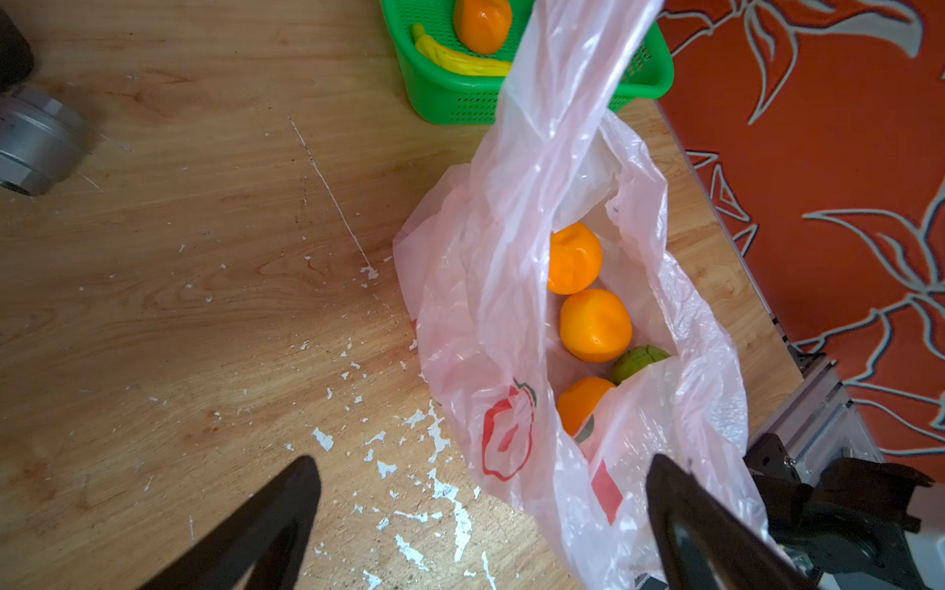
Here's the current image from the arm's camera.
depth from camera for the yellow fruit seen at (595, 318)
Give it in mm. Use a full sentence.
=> From the look of it, the yellow fruit seen at (595, 318) is 338 mm from the camera.
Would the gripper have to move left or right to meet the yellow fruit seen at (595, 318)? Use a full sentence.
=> To center on the yellow fruit seen at (595, 318), the arm must translate right.
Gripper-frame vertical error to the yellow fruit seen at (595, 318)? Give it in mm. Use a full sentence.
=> The up/down offset of the yellow fruit seen at (595, 318) from the tool axis, in the tool frame, is 92 mm down.
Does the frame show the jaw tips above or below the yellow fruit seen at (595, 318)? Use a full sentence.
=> The jaw tips appear below the yellow fruit seen at (595, 318) in the frame.
